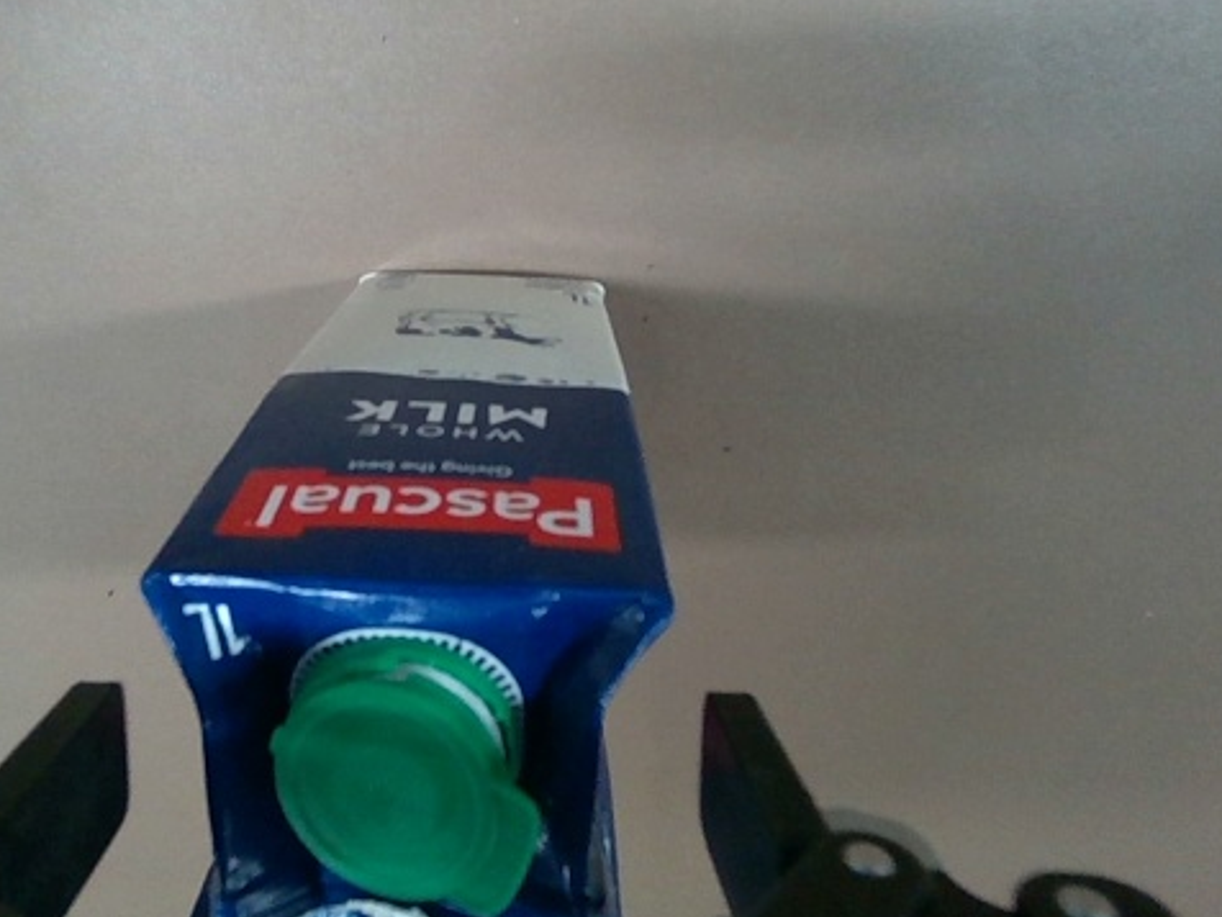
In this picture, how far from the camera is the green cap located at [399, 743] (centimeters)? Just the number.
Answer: 11.9
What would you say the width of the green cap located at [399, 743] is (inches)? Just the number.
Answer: 1.2
